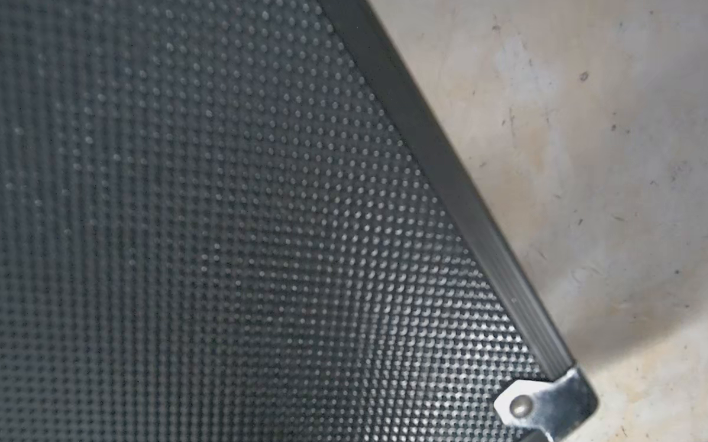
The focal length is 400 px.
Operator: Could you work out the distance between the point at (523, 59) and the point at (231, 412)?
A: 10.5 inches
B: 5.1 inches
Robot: B
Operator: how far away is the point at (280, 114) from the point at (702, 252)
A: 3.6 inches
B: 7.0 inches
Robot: B
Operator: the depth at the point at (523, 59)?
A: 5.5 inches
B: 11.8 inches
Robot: A
